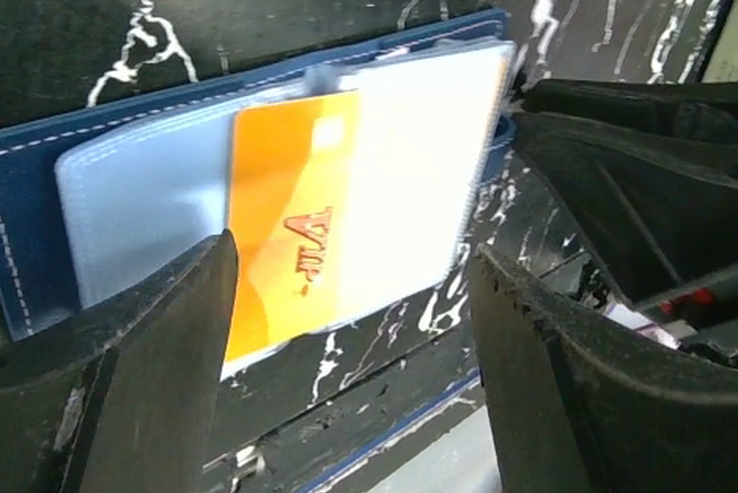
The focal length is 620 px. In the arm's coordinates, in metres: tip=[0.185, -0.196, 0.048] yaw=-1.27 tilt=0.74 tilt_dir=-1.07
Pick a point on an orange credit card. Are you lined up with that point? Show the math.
Orange credit card: pixel (293, 148)
Going straight down, the gripper lands at: (294, 199)
Offset right in the image ≈ 0.002 m
Offset up in the image ≈ 0.016 m
Image right, in the arm's axes = (cos(yaw), sin(yaw)) = (cos(-1.27), sin(-1.27)) = (0.296, -0.955)
Image up, in the arm's axes = (-sin(yaw), cos(yaw)) = (0.955, 0.296)
Move = offset right × image right + offset up × image up = 0.002 × (0.296, -0.955) + 0.016 × (0.955, 0.296) = (0.016, 0.003) m
New position = tip + move = (0.185, -0.196) + (0.016, 0.003) = (0.201, -0.193) m
Length of the move = √(0.016² + 0.003²) = 0.016 m
Lined up (within 0.02 m)? 0.016 < 0.02, so yes
